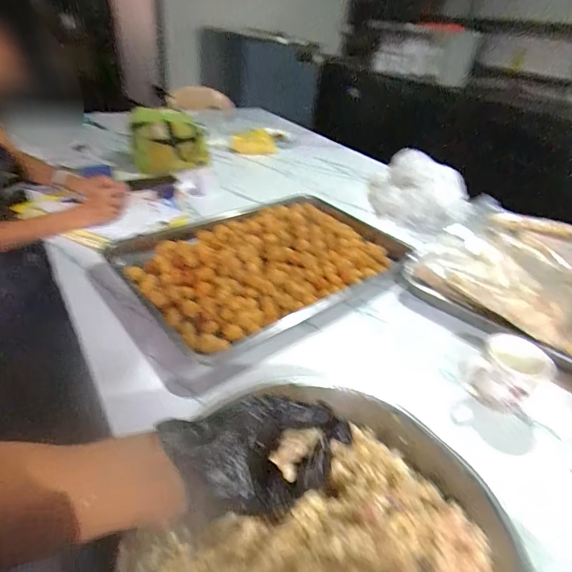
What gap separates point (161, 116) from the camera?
1.229 m

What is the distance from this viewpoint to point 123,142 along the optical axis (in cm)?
148.7

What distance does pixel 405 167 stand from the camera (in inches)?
48.07

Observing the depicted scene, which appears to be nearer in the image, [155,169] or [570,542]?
[570,542]

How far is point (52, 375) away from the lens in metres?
0.789

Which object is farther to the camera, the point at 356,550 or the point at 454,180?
the point at 454,180

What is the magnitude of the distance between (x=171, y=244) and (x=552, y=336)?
2.413 ft

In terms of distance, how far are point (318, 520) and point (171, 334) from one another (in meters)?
0.348

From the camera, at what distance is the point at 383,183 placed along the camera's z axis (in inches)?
51.11

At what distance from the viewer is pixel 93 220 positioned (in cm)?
90.0

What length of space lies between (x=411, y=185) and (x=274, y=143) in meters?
0.679

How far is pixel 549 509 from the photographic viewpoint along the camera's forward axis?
0.470 m

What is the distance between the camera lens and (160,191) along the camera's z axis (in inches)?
43.52

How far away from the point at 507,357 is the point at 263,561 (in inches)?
17.79

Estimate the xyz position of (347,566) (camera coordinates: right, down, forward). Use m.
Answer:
(0.048, 0.218, 0.294)

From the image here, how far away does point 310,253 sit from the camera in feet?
2.547

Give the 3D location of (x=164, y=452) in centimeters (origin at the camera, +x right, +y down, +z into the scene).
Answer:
(-8.8, 12.1, 27.5)

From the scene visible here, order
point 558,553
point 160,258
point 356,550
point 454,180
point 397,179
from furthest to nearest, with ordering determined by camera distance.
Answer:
point 397,179, point 454,180, point 160,258, point 558,553, point 356,550

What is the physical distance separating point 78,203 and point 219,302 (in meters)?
0.533

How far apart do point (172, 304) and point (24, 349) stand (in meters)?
0.370

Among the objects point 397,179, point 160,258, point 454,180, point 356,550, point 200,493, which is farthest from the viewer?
point 397,179

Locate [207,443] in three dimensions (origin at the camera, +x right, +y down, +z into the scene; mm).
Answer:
(-58, 117, 280)

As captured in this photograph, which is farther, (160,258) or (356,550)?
(160,258)
